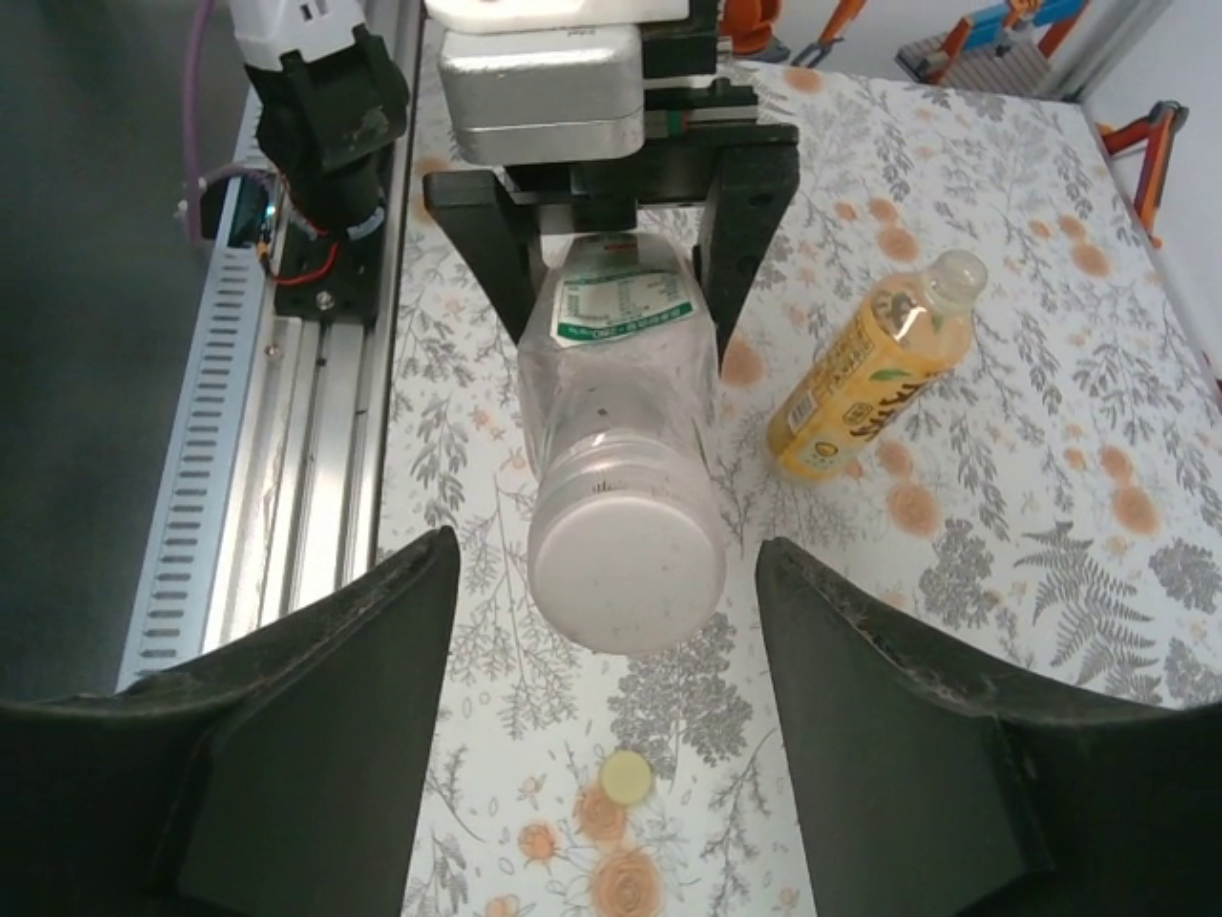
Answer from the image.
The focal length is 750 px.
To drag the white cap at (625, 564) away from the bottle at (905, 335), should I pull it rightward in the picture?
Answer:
No.
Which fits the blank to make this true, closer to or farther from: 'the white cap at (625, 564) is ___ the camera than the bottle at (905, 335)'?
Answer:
Closer to.
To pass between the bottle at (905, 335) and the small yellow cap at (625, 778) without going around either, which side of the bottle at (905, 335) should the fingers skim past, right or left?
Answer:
Left.
